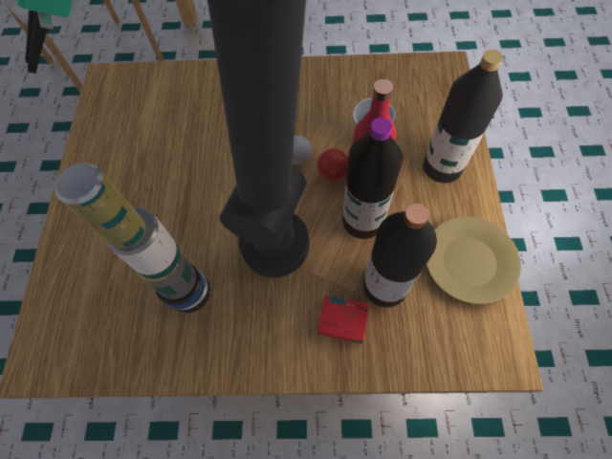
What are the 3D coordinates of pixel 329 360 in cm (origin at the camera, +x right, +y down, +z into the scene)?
(4.3, 24.2, 78.9)

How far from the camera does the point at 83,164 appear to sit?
1.566 feet

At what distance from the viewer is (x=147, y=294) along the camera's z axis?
85.5cm

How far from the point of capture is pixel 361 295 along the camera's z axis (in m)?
0.838

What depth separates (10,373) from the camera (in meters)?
0.799

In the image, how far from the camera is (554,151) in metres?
1.754

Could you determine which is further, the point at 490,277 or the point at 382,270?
the point at 490,277

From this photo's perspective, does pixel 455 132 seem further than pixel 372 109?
Yes

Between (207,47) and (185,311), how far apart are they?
5.401 ft

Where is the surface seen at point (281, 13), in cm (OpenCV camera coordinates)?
(-1.9, -16.8, 33.4)

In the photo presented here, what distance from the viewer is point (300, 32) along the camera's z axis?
0.373 meters

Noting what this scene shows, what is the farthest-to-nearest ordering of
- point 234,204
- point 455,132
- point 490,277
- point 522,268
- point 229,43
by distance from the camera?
1. point 522,268
2. point 490,277
3. point 455,132
4. point 234,204
5. point 229,43

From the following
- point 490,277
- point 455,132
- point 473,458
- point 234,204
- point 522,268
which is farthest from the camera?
point 522,268

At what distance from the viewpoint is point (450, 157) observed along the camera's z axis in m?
0.852

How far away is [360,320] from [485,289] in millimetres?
254

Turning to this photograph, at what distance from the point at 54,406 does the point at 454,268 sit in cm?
134.8

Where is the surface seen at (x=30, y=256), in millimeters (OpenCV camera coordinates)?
(-1052, 104, 1636)

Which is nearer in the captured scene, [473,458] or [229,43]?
[229,43]

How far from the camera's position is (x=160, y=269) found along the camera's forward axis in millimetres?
647

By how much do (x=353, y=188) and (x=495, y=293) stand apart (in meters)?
0.348

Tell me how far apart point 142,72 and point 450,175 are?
0.812 metres

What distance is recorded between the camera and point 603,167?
1714mm

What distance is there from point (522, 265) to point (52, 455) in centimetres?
169.6
